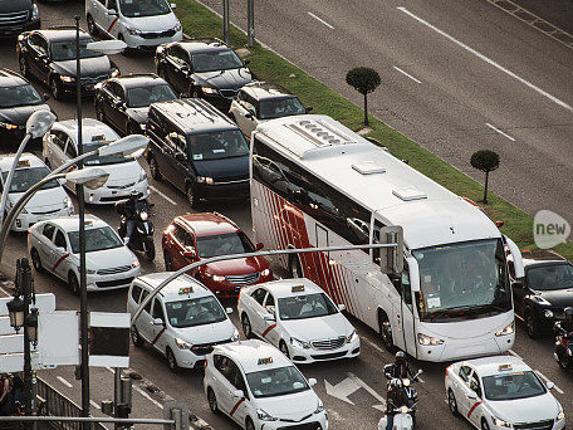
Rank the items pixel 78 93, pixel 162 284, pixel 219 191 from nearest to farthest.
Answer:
pixel 162 284 < pixel 78 93 < pixel 219 191

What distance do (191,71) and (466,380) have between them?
19.6 meters

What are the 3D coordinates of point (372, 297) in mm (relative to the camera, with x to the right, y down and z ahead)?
(2138, 2045, 43805)

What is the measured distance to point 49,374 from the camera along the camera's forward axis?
141 ft

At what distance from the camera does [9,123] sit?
53.1 meters

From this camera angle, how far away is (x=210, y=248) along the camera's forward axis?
151ft

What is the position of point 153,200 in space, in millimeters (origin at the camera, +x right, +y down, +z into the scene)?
(-3859, -420, 51434)

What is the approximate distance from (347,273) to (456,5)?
21.9 metres

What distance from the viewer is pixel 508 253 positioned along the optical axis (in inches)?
1776

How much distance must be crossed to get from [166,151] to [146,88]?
3.32 meters

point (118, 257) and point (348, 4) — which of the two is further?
point (348, 4)

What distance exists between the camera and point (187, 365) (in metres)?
42.0

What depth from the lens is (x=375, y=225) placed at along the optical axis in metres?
43.1

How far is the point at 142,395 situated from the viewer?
135 ft

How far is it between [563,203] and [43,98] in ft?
53.8

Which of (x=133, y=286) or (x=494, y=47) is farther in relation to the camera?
(x=494, y=47)

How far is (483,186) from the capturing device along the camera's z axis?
51.7m

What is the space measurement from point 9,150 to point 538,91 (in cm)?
1743

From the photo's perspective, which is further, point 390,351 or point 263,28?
point 263,28

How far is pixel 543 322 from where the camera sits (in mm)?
43964

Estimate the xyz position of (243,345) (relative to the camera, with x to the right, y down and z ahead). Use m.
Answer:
(-0.99, 2.97, 40.24)

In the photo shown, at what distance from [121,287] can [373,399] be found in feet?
27.6

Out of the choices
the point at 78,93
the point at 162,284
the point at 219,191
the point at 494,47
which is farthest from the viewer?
the point at 494,47
